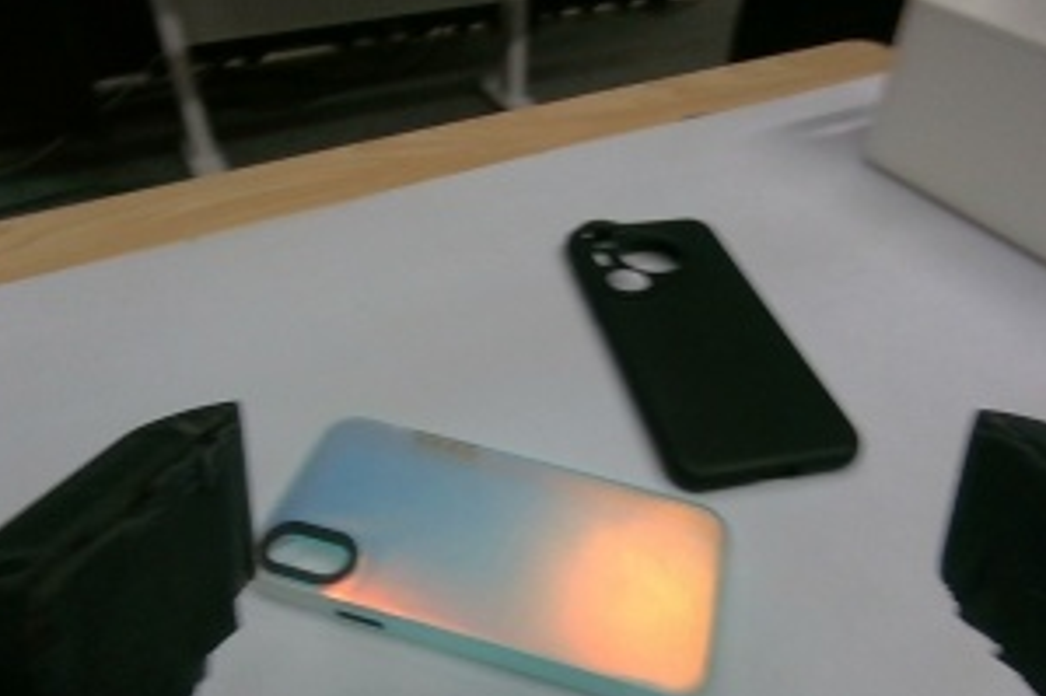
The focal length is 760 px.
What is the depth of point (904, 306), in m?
0.359
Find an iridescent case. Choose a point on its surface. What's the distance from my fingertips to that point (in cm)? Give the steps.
Where the fingertips would meet: pixel (592, 463), depth ≈ 11.4 cm
Iridescent case: pixel (540, 568), depth ≈ 23.9 cm
Ahead = object depth − fingertip depth = 23.9 − 11.4 = 12.5 cm
Right of the fingertips ≈ -0.6 cm
Down from the fingertips ≈ 4.1 cm
Distance = √(ahead² + right² + down²) = √(12.5² + (-0.6)² + 4.1²) = 13.2 cm
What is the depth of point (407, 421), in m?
0.292
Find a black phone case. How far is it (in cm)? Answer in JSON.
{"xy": [743, 414], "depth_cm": 28.9}
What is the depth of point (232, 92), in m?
1.892
